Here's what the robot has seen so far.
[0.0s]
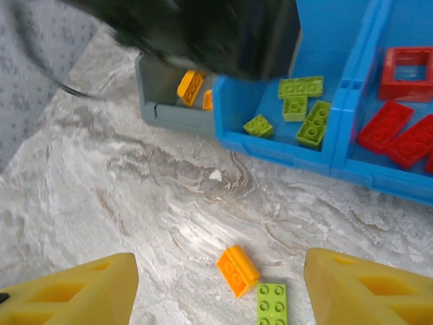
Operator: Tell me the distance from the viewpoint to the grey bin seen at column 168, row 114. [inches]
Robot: 16
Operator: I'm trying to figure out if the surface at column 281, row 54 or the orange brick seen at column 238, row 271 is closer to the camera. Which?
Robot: surface at column 281, row 54
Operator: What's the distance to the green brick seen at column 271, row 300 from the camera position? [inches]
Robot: 11
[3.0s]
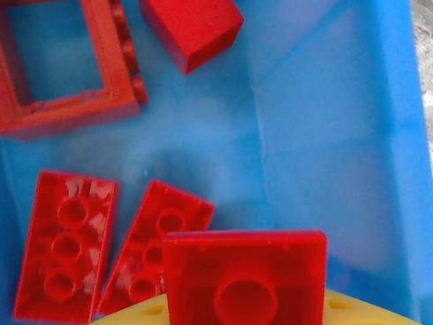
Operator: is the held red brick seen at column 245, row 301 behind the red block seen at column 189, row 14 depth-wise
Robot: no
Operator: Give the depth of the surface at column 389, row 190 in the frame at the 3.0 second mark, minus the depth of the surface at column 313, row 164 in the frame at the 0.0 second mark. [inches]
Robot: -8
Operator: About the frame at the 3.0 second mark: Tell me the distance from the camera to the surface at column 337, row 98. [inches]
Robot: 4
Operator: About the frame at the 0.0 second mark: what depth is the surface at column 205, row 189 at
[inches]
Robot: 16
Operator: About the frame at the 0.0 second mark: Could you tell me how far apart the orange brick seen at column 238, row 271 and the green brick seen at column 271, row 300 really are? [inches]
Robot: 2
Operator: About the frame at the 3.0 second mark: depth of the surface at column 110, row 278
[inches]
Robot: 6
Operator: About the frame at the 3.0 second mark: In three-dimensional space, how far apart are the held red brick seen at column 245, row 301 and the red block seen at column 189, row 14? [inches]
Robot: 5
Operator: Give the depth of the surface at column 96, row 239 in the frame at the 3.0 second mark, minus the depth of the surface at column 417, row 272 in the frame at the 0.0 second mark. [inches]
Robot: -4
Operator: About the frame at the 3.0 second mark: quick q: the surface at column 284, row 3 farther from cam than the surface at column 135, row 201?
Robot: no
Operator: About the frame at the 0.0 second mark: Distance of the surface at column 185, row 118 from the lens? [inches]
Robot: 16
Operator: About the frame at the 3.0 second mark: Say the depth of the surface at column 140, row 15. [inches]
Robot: 7
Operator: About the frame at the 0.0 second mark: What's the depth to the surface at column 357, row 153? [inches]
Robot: 13
